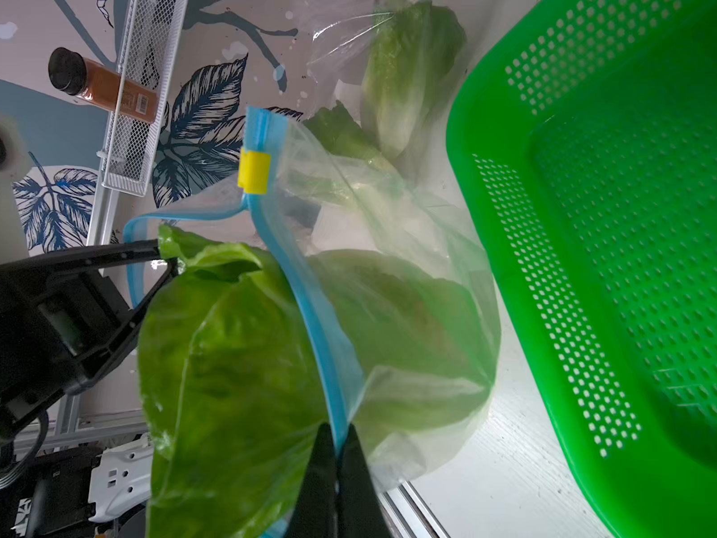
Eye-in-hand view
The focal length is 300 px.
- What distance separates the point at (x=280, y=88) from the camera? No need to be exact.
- about 22 inches
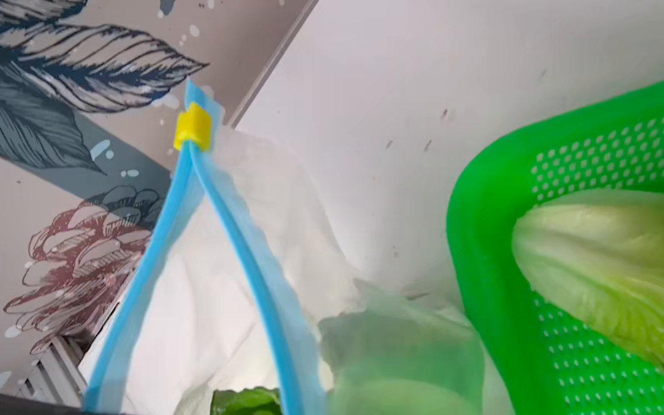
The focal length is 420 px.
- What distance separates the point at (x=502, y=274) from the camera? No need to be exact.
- about 13 inches
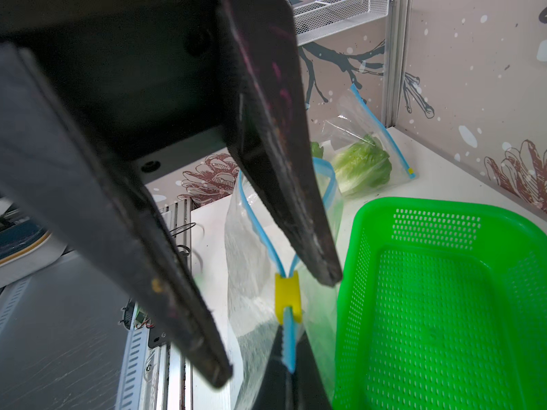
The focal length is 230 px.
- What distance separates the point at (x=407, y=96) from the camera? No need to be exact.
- about 28 inches
